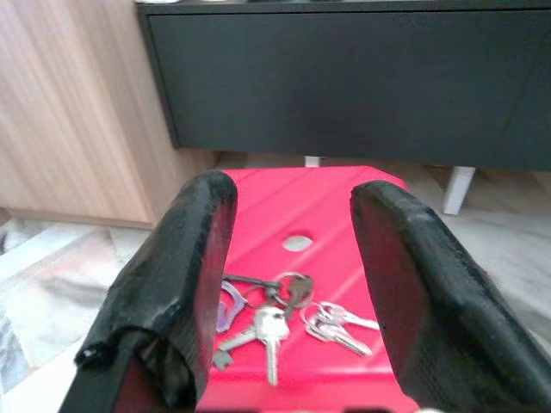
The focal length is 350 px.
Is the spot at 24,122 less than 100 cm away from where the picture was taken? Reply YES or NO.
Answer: YES
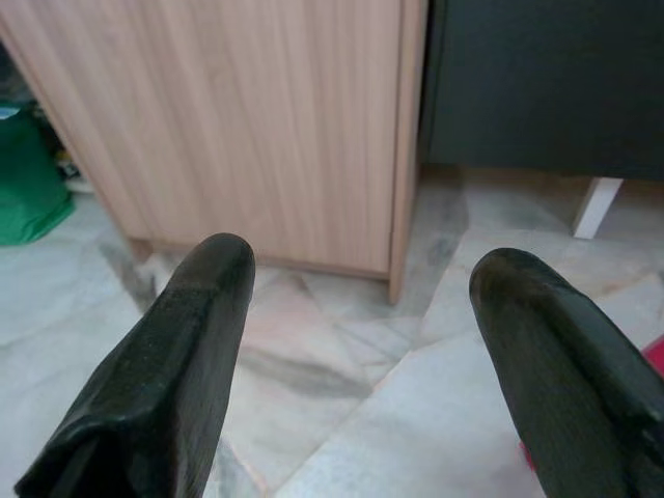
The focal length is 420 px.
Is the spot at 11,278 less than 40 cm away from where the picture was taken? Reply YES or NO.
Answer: NO
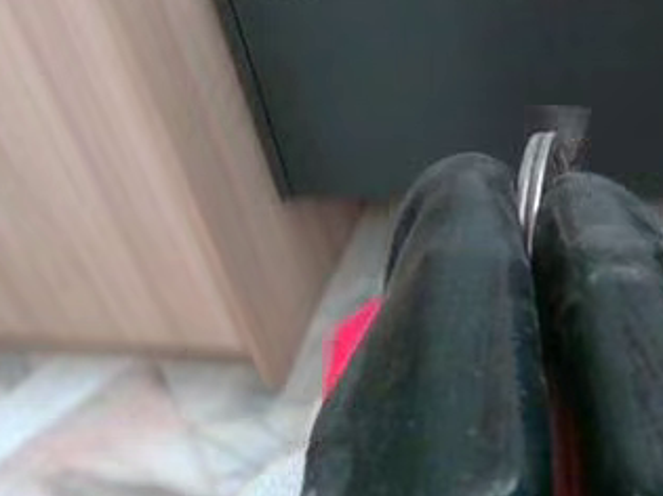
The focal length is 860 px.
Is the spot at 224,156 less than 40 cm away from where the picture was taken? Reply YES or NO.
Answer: NO
